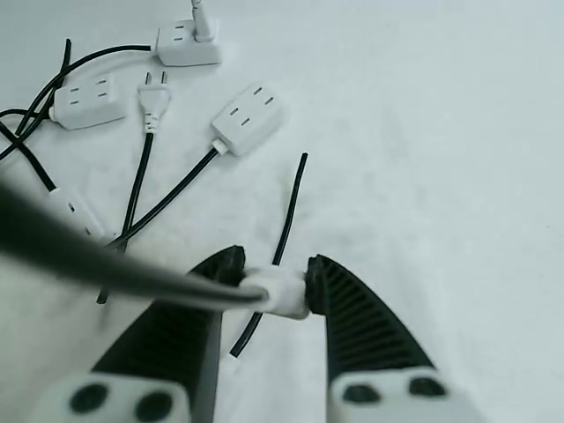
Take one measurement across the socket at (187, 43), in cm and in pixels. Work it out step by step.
Physical span: about 4.5 cm
Endpoints: (157, 43), (216, 43)
Span in pixels = 216 - 157 = 59 px
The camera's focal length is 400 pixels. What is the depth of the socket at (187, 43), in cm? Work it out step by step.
Depth = focal length * physical span / span in pixels = 400 * 4.5 / 59 = 30.5 cm
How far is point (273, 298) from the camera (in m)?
0.125
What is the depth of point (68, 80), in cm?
32.1
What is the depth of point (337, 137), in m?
0.275
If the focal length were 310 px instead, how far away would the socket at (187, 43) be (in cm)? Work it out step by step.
Depth = focal length * physical span / span in pixels = 310 * 4.5 / 59 = 23.6 cm
